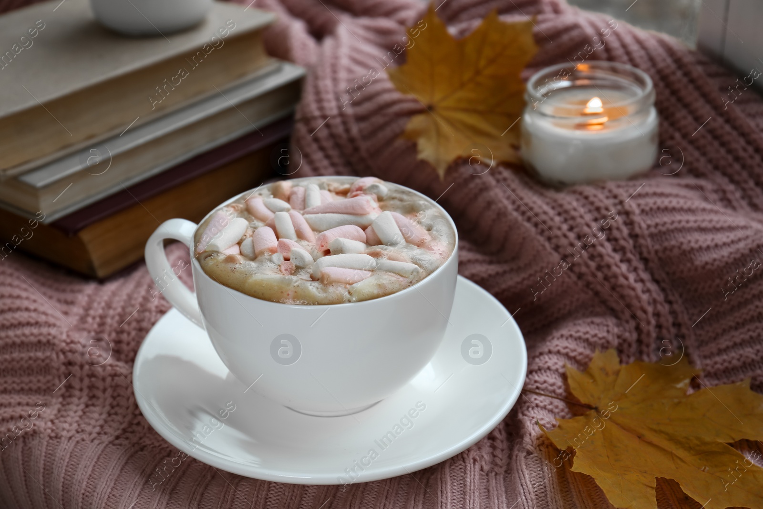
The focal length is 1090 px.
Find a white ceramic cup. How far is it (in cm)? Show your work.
Location: (313, 333)
Endpoints: (159, 289), (434, 351)
Size in pixels = sqrt((434 - 159)**2 + (351 - 289)**2) = 282 px
Physical size ~ 10.9 cm
Depth = focal length * physical size / size in pixels = 1090 * 10.9 / 282 = 42.1 cm
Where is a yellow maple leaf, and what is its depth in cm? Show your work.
Location: (466, 89)
Endpoints: (442, 178), (492, 11)
Size in pixels = sqrt((492 - 442)**2 + (178 - 11)**2) = 174 px
Physical size ~ 9.2 cm
Depth = focal length * physical size / size in pixels = 1090 * 9.2 / 174 = 57.6 cm
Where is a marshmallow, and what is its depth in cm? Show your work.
Location: (337, 221)
Endpoints: (304, 220), (376, 217)
Size in pixels = sqrt((376 - 304)**2 + (220 - 217)**2) = 72 px
Physical size ~ 2.8 cm
Depth = focal length * physical size / size in pixels = 1090 * 2.8 / 72 = 42.4 cm
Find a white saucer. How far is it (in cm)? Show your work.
Location: (334, 441)
Endpoints: (148, 417), (520, 386)
Size in pixels = sqrt((520 - 148)**2 + (417 - 386)**2) = 373 px
Physical size ~ 15.4 cm
Depth = focal length * physical size / size in pixels = 1090 * 15.4 / 373 = 45.0 cm
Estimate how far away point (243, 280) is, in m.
0.41
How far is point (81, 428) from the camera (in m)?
0.47
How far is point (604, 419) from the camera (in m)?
0.46
